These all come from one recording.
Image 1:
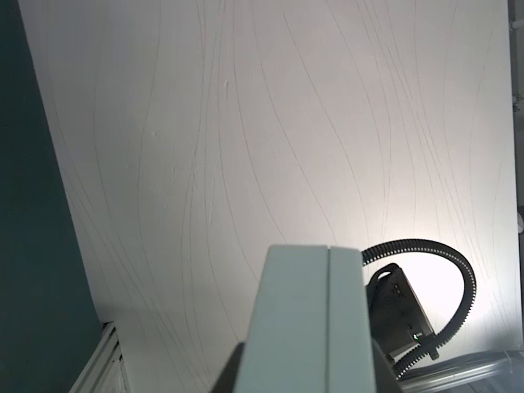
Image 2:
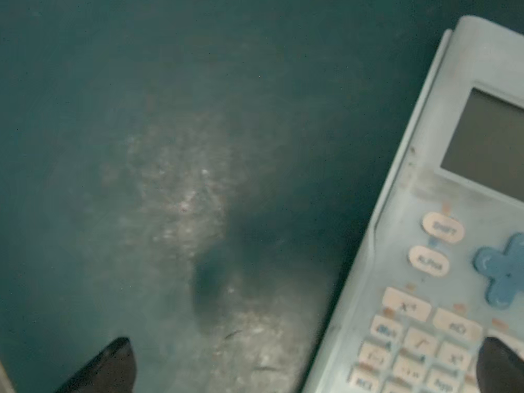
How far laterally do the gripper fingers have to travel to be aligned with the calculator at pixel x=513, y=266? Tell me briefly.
It's 6.2 centimeters right.
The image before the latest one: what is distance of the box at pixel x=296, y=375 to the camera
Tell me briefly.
It's roughly 6.5 centimeters from the lens.
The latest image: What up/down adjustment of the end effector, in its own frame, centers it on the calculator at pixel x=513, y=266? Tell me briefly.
1.8 centimeters up relative to the gripper axis.
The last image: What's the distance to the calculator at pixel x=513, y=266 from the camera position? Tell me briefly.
About 10.1 centimeters from the camera.
